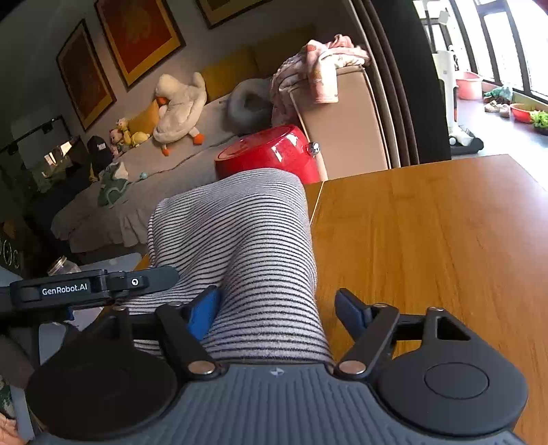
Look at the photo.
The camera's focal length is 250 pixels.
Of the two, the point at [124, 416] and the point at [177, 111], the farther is the point at [177, 111].
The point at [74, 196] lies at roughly 197.3 cm from the camera.
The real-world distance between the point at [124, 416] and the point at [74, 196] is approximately 282.3 cm.
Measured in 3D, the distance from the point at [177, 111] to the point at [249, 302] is 169.8 cm.
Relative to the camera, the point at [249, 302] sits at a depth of 11.0 cm.
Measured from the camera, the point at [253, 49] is 125.3 cm away.
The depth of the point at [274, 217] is 17.2 cm.
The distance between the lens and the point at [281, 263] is 12.6 cm.
